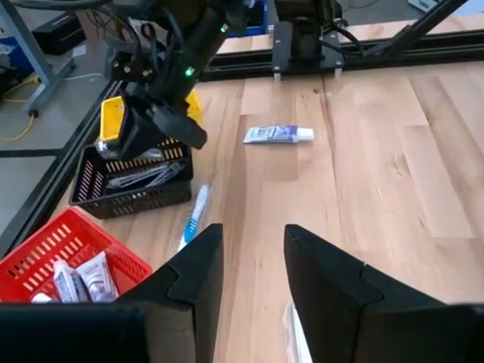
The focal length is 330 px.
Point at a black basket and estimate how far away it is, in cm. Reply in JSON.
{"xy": [105, 205], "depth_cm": 40.1}
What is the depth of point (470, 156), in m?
0.408
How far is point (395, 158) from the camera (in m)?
0.426
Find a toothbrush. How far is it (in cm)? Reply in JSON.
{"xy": [201, 205], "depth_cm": 41.3}
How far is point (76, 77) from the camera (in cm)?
272.3
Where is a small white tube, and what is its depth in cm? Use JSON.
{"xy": [94, 271], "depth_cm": 35.8}
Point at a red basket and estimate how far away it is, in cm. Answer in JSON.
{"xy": [69, 240], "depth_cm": 38.7}
